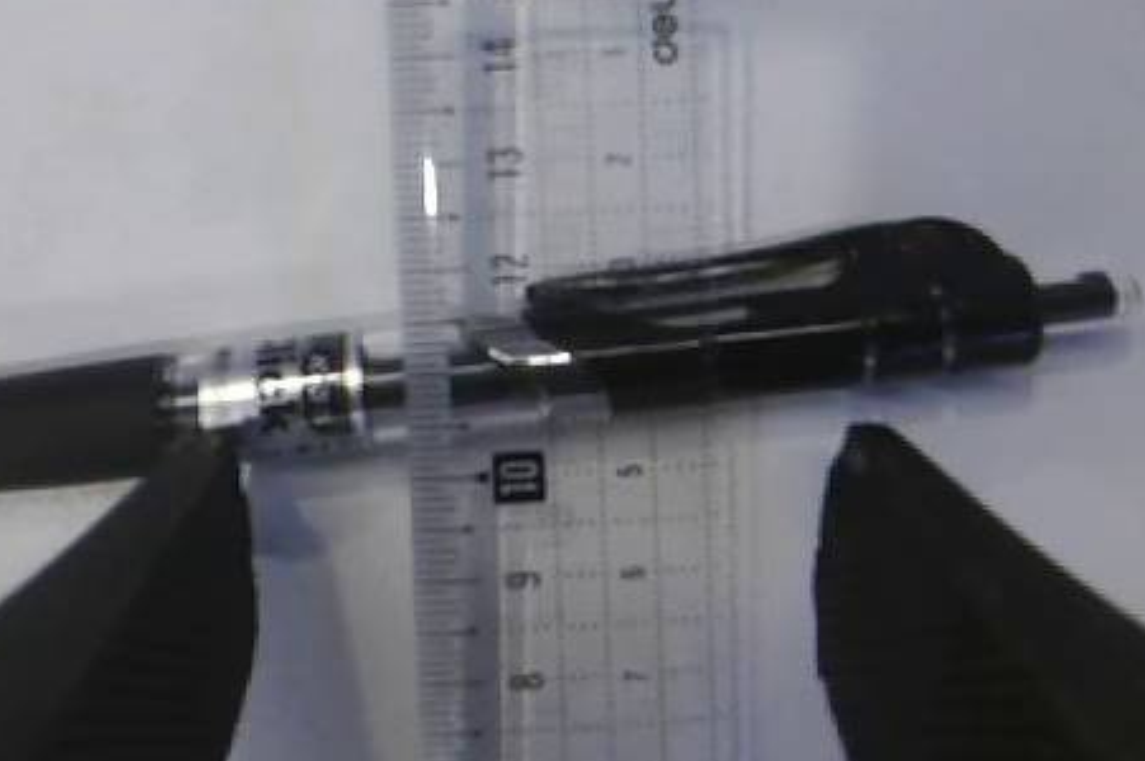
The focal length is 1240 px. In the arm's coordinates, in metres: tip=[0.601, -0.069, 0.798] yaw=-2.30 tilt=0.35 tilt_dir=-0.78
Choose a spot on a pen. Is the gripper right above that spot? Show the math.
Pen: at (910, 298)
Spot straight below the gripper: (525, 450)
Error right in the image ≈ 0.038 m
Error up in the image ≈ 0.016 m
Image right, in the arm's axes = (cos(yaw), sin(yaw)) = (cos(-2.30), sin(-2.30)) = (-0.666, -0.746)
Image up, in the arm's axes = (-sin(yaw), cos(yaw)) = (0.746, -0.666)
Move = error right × image right + error up × image up = 0.038 × (-0.666, -0.746) + 0.016 × (0.746, -0.666) = (-0.013, -0.039) m
Goal = tip + move = (0.601, -0.069) + (-0.013, -0.039) = (0.588, -0.108) m
Length of the move = √((-0.013)² + (-0.039)²) = 0.041 m
Lined up (within 0.02 m)? 0.041 ≥ 0.02, so no
